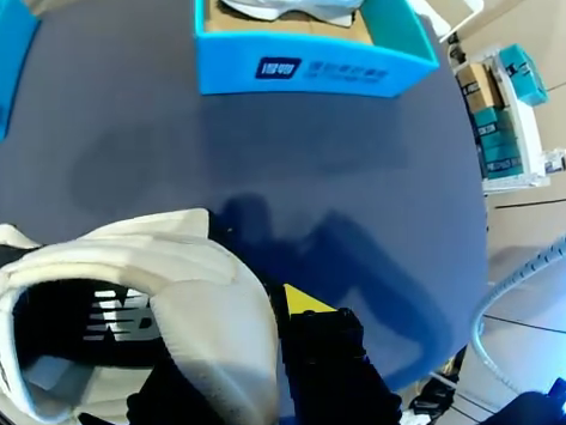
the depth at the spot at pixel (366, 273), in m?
Around 0.407 meters
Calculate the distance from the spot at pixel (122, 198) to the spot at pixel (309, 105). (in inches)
Around 12.8 inches
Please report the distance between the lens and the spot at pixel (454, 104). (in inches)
Around 19.9 inches
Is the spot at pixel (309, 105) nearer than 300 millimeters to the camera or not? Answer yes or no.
No
